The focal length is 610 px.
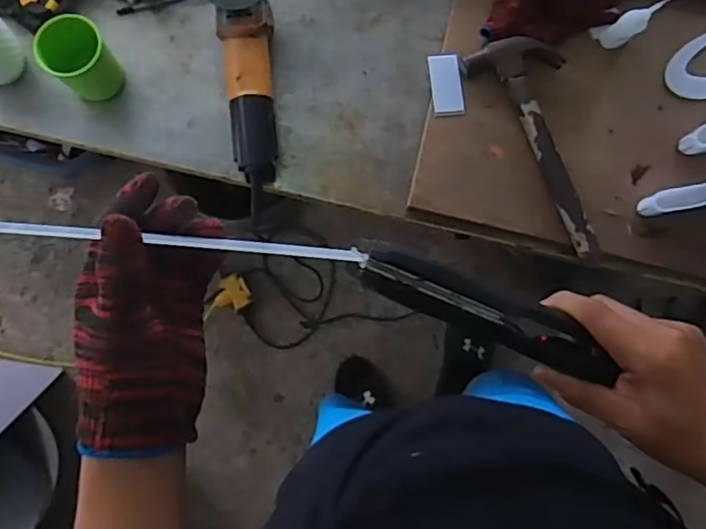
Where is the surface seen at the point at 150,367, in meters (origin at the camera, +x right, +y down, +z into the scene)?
(-0.118, 0.058, 0.366)

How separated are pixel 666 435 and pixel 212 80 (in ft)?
2.036

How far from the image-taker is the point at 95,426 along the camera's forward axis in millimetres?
369

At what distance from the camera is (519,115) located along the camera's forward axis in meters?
0.746

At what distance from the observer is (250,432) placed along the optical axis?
1458mm

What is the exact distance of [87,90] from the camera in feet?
2.427

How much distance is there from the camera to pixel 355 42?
30.89 inches

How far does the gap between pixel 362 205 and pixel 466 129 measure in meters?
0.164

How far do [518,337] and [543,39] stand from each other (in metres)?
0.481

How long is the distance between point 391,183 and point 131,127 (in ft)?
1.143

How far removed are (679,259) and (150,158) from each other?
67.9 cm

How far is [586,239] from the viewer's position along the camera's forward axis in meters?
0.731

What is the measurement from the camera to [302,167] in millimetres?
768

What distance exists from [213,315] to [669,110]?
1.031 m

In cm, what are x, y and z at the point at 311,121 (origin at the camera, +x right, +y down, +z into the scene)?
(-5.5, -18.9, 77.8)

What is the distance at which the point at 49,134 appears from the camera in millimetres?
762

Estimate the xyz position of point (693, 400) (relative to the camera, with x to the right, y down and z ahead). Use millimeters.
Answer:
(210, 81, 398)

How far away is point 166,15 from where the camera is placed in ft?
2.567
